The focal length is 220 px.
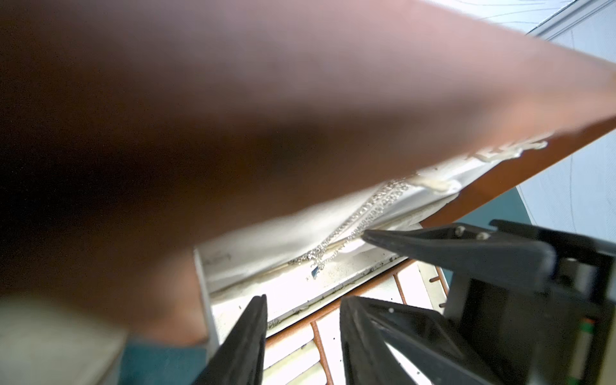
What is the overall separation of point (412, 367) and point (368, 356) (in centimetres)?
19.7

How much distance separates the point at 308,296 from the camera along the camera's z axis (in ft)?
0.581

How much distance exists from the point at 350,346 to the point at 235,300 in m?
0.105

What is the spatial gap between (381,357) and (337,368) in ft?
0.469

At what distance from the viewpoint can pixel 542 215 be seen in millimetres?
486

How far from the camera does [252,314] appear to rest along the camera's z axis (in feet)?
0.261

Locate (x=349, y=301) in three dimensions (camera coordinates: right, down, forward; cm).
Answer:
(1.8, 4.4, 8.8)

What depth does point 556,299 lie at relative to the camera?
91 millimetres

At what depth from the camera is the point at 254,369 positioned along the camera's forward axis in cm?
7.4

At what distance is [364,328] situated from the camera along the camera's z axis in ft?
0.232

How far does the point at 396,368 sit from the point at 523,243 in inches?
3.40

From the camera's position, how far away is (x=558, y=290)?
0.298 feet

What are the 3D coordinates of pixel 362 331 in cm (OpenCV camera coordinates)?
(1.9, 4.4, 6.9)

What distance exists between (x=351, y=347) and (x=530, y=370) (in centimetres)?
9.3

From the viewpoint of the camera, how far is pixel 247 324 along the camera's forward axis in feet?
0.247

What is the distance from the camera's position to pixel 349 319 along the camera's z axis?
0.083 metres

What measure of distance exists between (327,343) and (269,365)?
48 millimetres

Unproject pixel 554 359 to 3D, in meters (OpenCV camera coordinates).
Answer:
(0.107, 0.070, 0.092)
